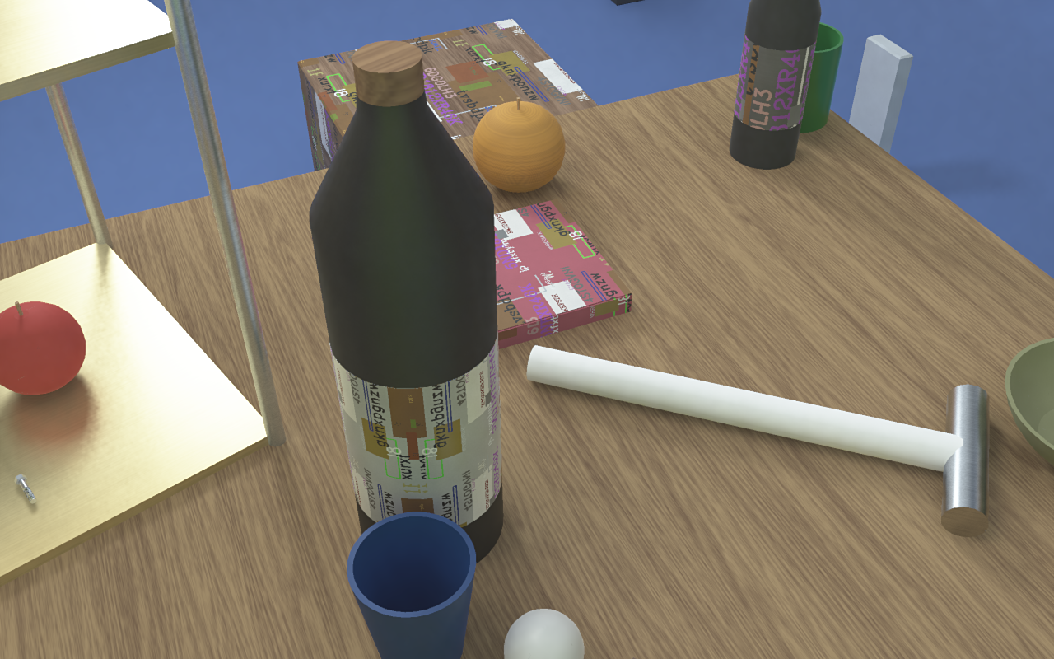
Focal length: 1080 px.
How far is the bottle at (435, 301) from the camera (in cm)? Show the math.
Real span ≈ 8.4 cm
Edge pixels: (324, 305), (496, 299)
Apparent span = √((496 - 324)² + (305 - 299)²) = 172 px
Depth = focal length · real span / apparent span = 1080 · 8.4 / 172 = 52.7 cm
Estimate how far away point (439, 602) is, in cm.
60.7
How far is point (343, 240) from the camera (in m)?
0.49
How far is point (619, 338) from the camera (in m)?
0.80
